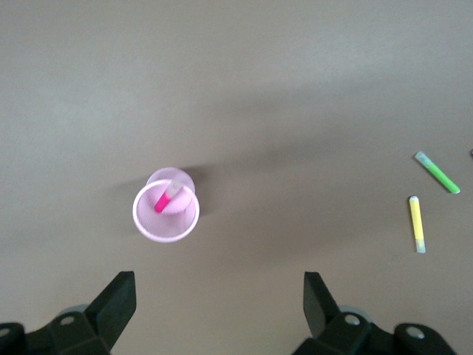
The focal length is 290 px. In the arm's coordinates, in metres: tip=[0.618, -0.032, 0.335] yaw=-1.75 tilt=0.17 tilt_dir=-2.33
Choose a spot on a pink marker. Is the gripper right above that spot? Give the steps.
Pink marker: at (168, 198)
Where the gripper would land: (204, 181)
Offset right in the picture ≈ -0.054 m
Offset up in the picture ≈ -0.006 m
Picture right, in the arm's axes = (cos(yaw), sin(yaw)) = (cos(-1.75), sin(-1.75)) = (-0.178, -0.984)
Picture up, in the arm's axes = (-sin(yaw), cos(yaw)) = (0.984, -0.178)
Move = offset right * picture right + offset up * picture up = -0.054 * (-0.178, -0.984) + (-0.006) * (0.984, -0.178) = (0.004, 0.054) m
Target = tip + move = (0.618, -0.032) + (0.004, 0.054) = (0.622, 0.022) m
Length of the move = sqrt(0.004^2 + 0.054^2) = 0.054 m
Lined up (within 0.02 m)? 0.054 >= 0.02, so no
